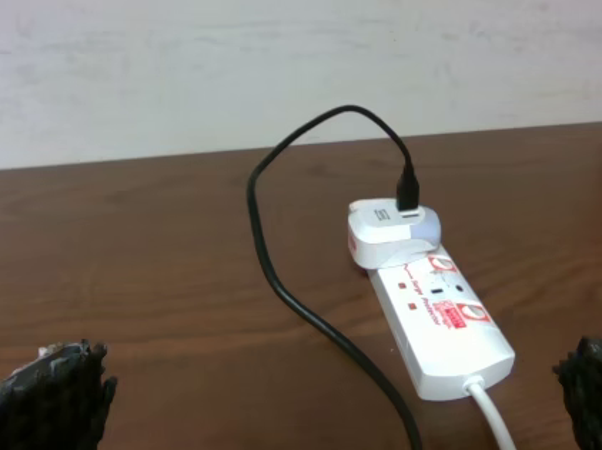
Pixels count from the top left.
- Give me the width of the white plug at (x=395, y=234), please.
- 69 millimeters
